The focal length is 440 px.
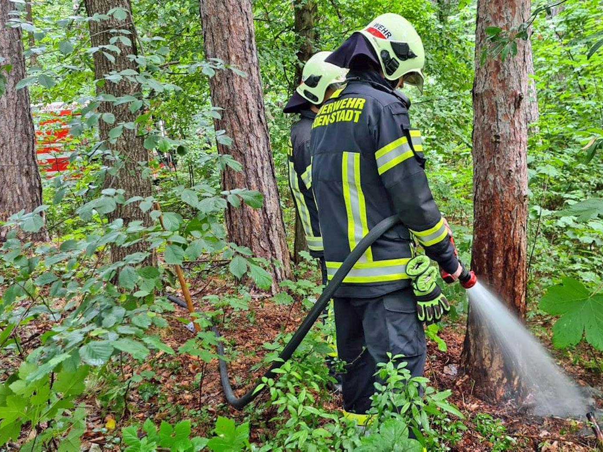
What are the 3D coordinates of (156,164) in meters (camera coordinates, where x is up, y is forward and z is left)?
(0.43, 3.14, 1.02)

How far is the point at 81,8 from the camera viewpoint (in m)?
4.69

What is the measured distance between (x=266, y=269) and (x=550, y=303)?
2.97 m

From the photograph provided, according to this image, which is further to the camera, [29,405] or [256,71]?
[256,71]

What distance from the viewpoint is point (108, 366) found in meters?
3.43

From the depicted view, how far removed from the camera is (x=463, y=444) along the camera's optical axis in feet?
9.50

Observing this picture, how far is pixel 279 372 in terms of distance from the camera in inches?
84.7

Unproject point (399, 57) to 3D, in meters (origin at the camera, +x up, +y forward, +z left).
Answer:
(1.00, 2.59, -0.58)

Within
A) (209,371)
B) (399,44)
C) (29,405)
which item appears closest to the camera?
(29,405)

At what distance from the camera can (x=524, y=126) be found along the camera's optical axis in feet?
10.3

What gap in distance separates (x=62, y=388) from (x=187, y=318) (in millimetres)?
1809

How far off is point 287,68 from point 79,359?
17.0ft

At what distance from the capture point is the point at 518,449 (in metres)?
2.86

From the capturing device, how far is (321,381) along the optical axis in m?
2.70

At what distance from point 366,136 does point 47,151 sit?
7.02 metres

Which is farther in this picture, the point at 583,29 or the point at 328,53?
the point at 583,29

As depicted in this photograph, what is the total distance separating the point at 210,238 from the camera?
96.4 inches

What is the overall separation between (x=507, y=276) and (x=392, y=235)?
1277mm

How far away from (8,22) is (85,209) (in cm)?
118

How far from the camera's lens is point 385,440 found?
5.22ft

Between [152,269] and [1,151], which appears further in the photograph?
[1,151]

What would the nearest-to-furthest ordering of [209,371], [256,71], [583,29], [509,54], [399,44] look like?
[399,44], [509,54], [209,371], [256,71], [583,29]

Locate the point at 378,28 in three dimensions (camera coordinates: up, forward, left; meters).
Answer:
(1.16, 2.58, -0.45)
